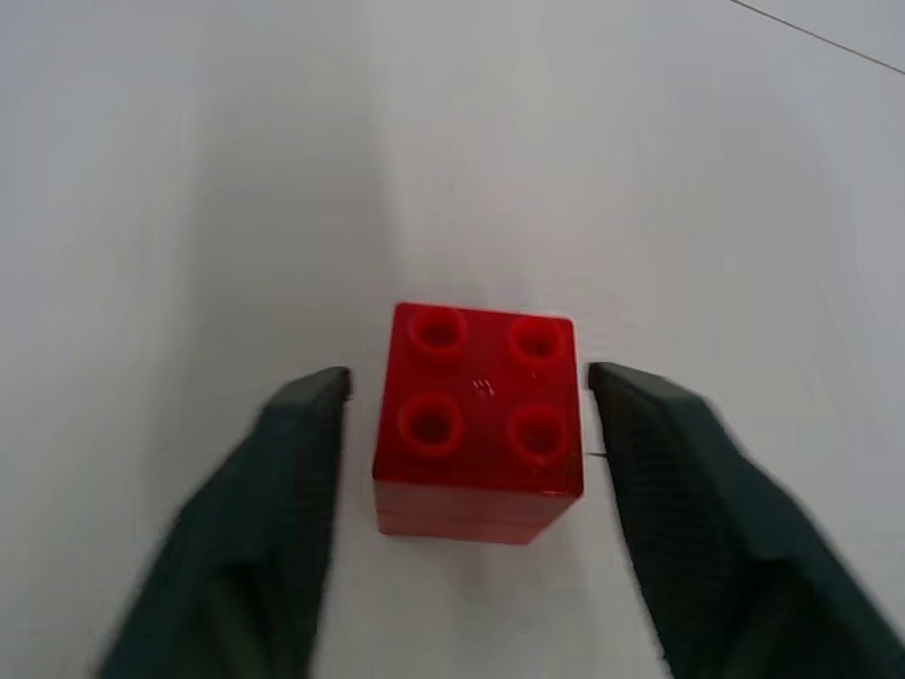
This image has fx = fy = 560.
Relative to the camera, the red cube at <478, 420> sits at a depth of 9 cm.
The width of the red cube at <478, 420> is 3 cm.
